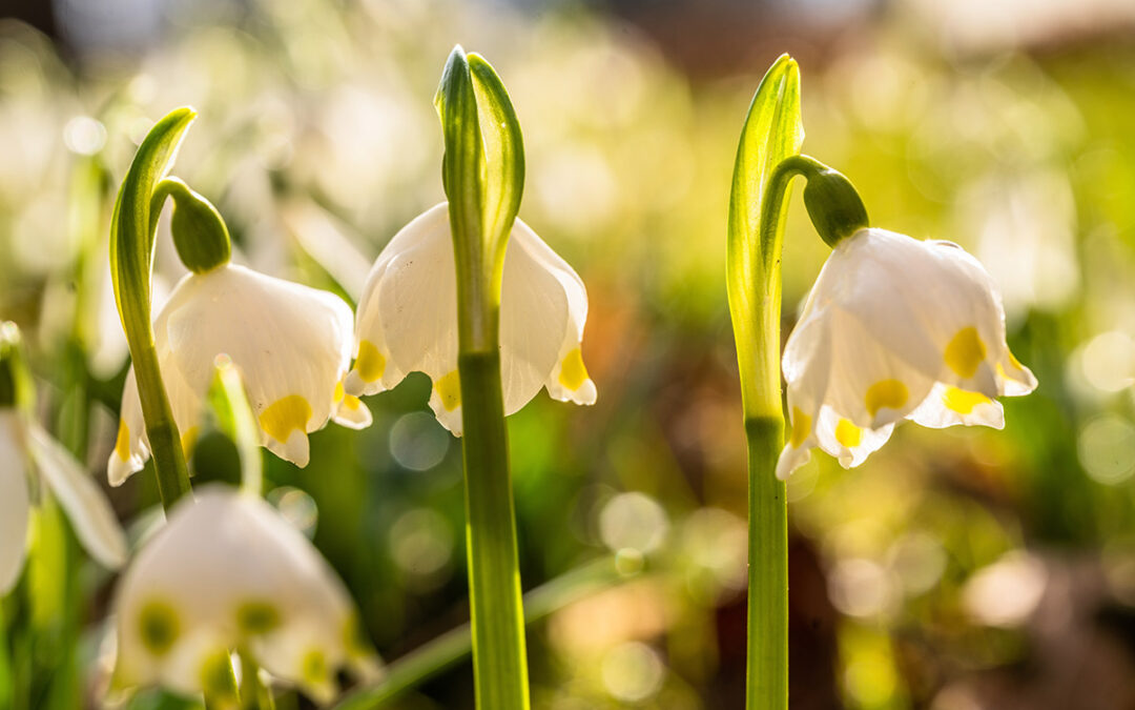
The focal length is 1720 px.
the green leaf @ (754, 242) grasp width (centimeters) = 0.5
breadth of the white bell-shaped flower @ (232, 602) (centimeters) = 2.0
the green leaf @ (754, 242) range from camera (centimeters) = 17.0
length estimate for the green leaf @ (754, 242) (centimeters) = 3.6
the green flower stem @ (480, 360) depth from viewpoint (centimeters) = 16.3
